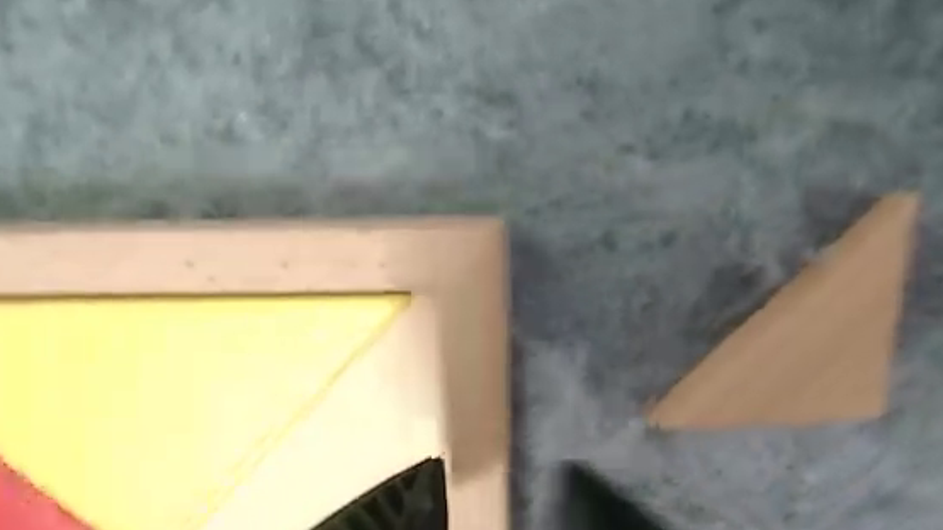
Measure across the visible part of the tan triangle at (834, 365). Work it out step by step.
Actual span ≈ 2.5 cm
Edges: (772, 297), (879, 415)
Span in the image = sqrt((879 - 772)^2 + (415 - 297)^2) = 159 px
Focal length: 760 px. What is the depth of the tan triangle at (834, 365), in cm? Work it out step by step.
Depth = focal length * actual span / span in the image = 760 * 2.5 / 159 = 11.9 cm
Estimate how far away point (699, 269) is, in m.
0.121
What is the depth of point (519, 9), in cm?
11.0
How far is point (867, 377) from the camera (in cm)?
11.7
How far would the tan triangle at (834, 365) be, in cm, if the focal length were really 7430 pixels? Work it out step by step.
Depth = focal length * actual span / span in the image = 7430 * 2.5 / 159 = 116.8 cm
